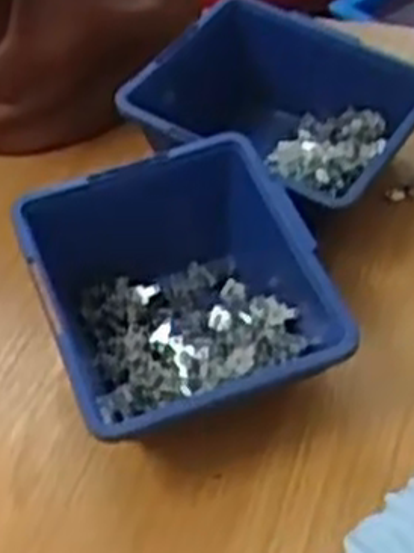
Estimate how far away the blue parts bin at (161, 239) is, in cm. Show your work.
Opposite edges: (51, 330), (314, 239)
Actual size ≈ 12.9 cm
Size in the image = sqrt((314 - 51)^2 + (330 - 239)^2) = 278 px
Focal length ≈ 1120 px
Distance from the camera = focal length * actual size / size in the image = 1120 * 12.9 / 278 = 52.0 cm
